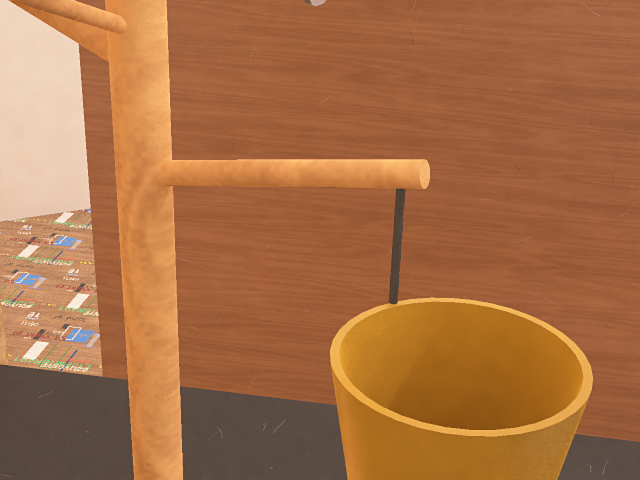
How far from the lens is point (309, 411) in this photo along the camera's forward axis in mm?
631

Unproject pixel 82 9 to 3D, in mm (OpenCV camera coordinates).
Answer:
(-77, -75, 316)

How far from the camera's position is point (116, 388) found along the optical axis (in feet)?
2.127

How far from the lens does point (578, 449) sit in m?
0.602

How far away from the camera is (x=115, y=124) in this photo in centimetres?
35.8

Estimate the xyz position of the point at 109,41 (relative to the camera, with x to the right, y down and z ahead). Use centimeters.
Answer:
(-7.5, -7.1, 34.6)

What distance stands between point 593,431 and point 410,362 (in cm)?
57.4

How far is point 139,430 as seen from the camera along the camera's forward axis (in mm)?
410

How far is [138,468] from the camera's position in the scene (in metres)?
0.420

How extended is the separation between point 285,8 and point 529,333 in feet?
1.596

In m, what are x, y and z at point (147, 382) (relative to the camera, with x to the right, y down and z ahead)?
(-0.071, 0.058, 0.399)

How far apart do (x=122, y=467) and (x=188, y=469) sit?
0.039 m

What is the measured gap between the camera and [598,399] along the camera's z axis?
2.801 ft

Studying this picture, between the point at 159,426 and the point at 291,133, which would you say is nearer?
the point at 159,426

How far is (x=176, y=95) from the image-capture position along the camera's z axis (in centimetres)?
80.6

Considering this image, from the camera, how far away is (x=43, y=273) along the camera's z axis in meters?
2.893

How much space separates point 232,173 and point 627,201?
511 millimetres

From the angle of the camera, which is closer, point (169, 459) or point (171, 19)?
point (169, 459)

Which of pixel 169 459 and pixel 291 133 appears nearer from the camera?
pixel 169 459

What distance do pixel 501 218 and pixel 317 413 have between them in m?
0.263

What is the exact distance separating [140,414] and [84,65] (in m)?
0.473
